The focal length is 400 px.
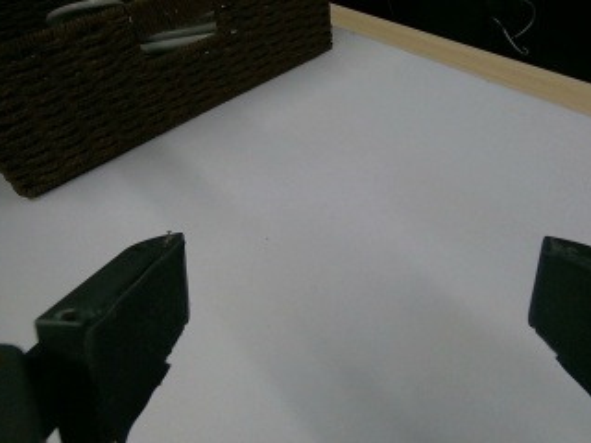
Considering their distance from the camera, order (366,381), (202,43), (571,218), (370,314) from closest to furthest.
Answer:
1. (366,381)
2. (370,314)
3. (571,218)
4. (202,43)

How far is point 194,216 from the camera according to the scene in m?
0.333

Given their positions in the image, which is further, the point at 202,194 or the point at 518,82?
the point at 518,82

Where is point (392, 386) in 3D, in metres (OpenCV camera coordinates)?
(0.054, 0.092, 0.220)

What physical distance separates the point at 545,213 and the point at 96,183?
37.9 centimetres

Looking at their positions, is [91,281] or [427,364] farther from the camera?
[427,364]

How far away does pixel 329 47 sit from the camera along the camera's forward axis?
0.499 m

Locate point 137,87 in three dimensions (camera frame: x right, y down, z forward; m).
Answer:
(-0.146, -0.124, 0.380)

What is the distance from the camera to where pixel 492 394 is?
0.209 m

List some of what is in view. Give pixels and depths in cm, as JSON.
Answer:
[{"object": "bare worktop", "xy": [407, 174], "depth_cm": 33.2}]

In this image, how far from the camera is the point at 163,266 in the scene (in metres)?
0.081

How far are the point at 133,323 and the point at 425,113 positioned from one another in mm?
372

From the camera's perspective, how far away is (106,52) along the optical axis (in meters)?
0.351

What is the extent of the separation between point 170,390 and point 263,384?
0.055 meters

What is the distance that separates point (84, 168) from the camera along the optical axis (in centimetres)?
38.5

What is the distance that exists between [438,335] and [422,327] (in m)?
0.010

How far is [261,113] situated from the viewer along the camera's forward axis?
422 mm

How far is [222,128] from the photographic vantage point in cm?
41.3
